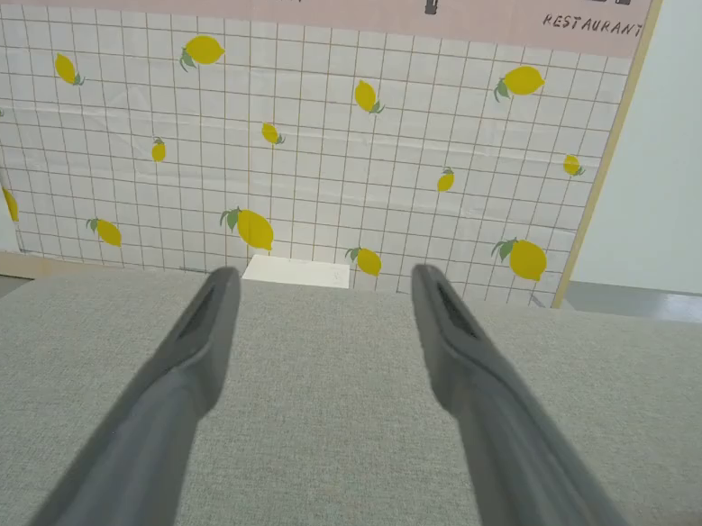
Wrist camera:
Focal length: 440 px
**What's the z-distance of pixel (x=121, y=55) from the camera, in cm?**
77.4 cm.

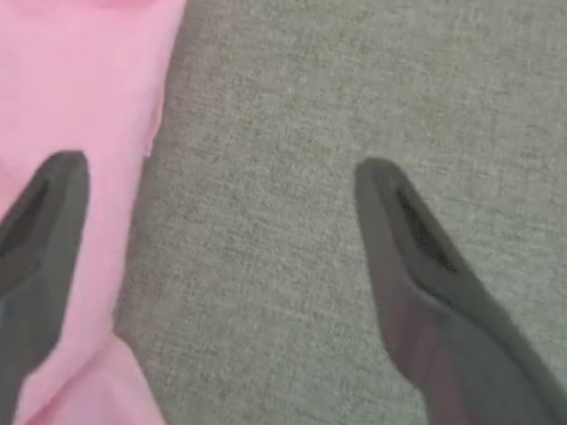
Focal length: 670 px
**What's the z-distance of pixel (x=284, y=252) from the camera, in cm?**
18.1 cm.

